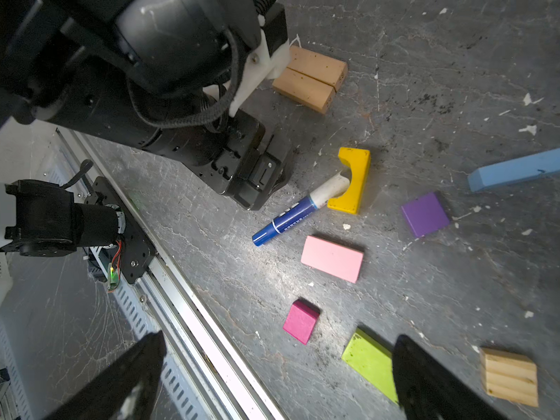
(1) What is the depth value of the spot at pixel (x=120, y=331)?
[A] 15.0 inches
[B] 29.1 inches
[C] 56.7 inches
Solution: [A]
(2) What's the range from the camera to the spot at pixel (x=323, y=298)?
[A] 85.7 inches
[B] 42.0 inches
[C] 10.1 inches
[D] 20.6 inches
Solution: [C]
(3) Which lies at a shorter distance from the camera: the spot at pixel (x=499, y=204) or the spot at pixel (x=135, y=168)?
[A] the spot at pixel (x=499, y=204)
[B] the spot at pixel (x=135, y=168)
Solution: [A]
(4) The spot at pixel (x=216, y=406) is less than 16 inches from camera, true?
[A] No
[B] Yes
Solution: [B]
(5) Along the viewing direction, how far away is the spot at pixel (x=332, y=199)?
[A] 6.1 inches
[B] 13.6 inches
[C] 9.2 inches
[D] 20.3 inches
Solution: [C]
